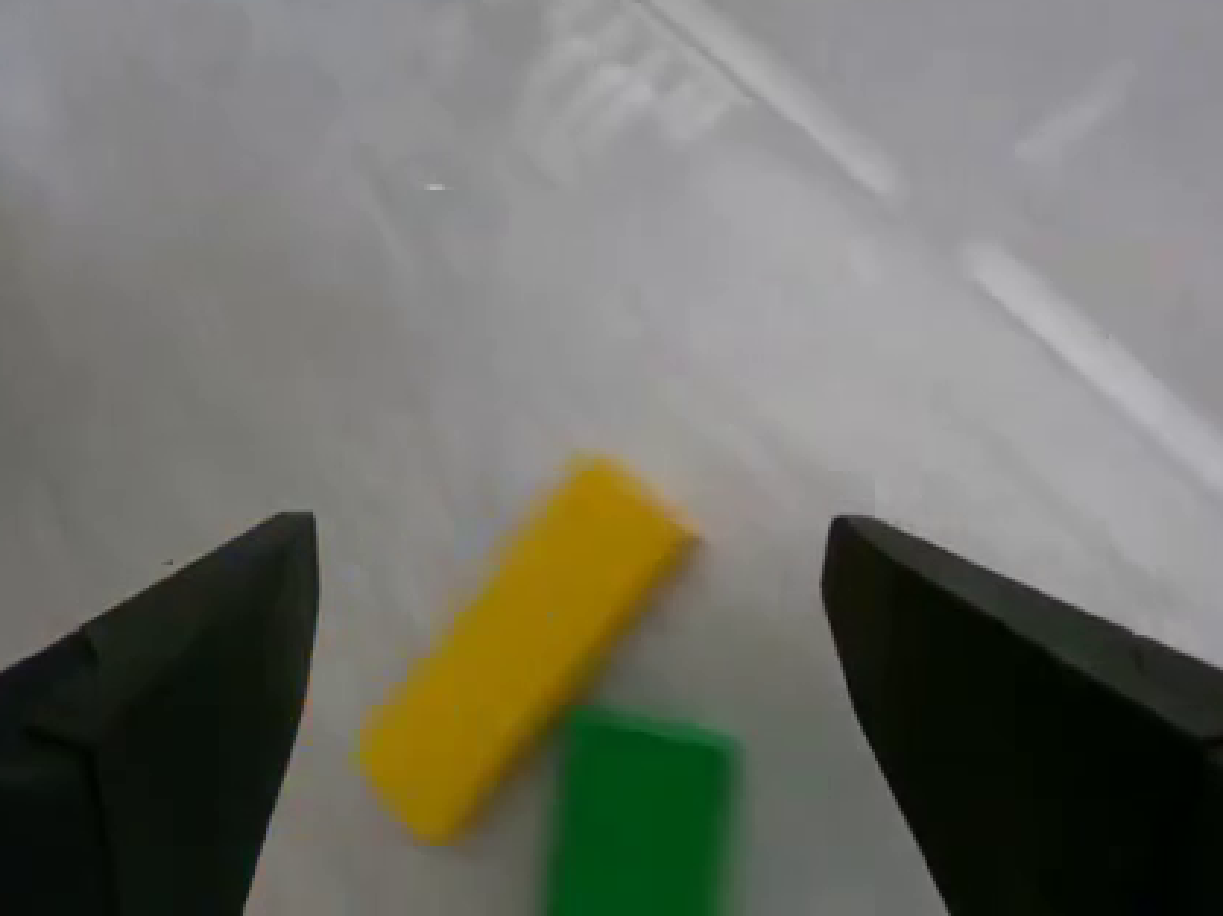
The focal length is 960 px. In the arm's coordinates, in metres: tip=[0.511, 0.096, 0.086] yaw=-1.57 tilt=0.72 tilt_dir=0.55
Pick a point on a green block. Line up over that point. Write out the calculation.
Green block: at (645, 800)
Spot straight below the gripper: (732, 579)
Offset right in the image ≈ -0.014 m
Offset up in the image ≈ -0.037 m
Image right, in the arm's axes = (cos(yaw), sin(yaw)) = (cos(-1.57), sin(-1.57)) = (0.001, -1.000)
Image up, in the arm's axes = (-sin(yaw), cos(yaw)) = (1.000, 0.001)
Move = offset right * image right + offset up * image up = -0.014 * (0.001, -1.000) + (-0.037) * (1.000, 0.001) = (-0.037, 0.014) m
Goal = tip + move = (0.511, 0.096) + (-0.037, 0.014) = (0.474, 0.110) m
Distance to move = sqrt((-0.037)^2 + 0.014^2) = 0.040 m
Lined up before the move (within 0.02 m)? 0.040 >= 0.02, so no
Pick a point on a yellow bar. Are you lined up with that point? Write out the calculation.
Yellow bar: at (531, 639)
Spot straight below the gripper: (732, 579)
Offset right in the image ≈ -0.034 m
Offset up in the image ≈ -0.011 m
Image right, in the arm's axes = (cos(yaw), sin(yaw)) = (cos(-1.57), sin(-1.57)) = (0.001, -1.000)
Image up, in the arm's axes = (-sin(yaw), cos(yaw)) = (1.000, 0.001)
Move = offset right * image right + offset up * image up = -0.034 * (0.001, -1.000) + (-0.011) * (1.000, 0.001) = (-0.011, 0.034) m
Goal = tip + move = (0.511, 0.096) + (-0.011, 0.034) = (0.500, 0.130) m
Distance to move = sqrt((-0.011)^2 + 0.034^2) = 0.036 m
Lined up (within 0.02 m)? 0.036 >= 0.02, so no
